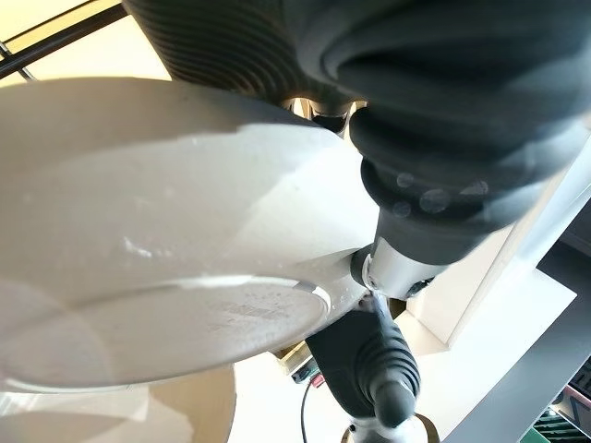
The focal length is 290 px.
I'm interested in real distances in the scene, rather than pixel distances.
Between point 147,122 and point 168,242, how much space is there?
1.18 inches

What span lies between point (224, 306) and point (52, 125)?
0.225 ft

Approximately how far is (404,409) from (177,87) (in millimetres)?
212

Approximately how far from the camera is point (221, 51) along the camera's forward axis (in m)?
0.069

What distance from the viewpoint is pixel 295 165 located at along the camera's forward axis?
87mm

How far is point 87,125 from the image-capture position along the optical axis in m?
0.066

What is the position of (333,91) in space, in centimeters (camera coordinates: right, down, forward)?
(1.0, -4.5, 8.9)

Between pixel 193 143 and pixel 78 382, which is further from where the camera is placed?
pixel 78 382

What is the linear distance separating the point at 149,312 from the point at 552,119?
0.108m

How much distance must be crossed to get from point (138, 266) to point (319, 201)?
0.056 metres

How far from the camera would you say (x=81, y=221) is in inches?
2.70

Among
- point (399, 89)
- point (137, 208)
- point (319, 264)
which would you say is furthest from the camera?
point (319, 264)

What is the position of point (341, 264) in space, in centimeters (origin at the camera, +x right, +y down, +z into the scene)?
(1.6, 1.0, 11.4)

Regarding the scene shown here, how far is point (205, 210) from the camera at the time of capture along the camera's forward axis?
0.079m

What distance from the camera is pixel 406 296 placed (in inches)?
4.08

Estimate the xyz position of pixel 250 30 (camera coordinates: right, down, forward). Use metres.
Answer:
(-0.011, -0.044, 0.061)

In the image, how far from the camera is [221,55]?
0.230ft

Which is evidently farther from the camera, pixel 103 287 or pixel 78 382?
pixel 78 382

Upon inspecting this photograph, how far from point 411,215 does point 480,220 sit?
14 mm

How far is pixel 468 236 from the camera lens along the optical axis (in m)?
0.067

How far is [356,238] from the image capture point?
0.110 meters

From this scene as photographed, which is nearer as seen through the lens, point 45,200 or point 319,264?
point 45,200

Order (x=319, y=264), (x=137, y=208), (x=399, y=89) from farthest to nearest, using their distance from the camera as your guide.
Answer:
(x=319, y=264) → (x=137, y=208) → (x=399, y=89)
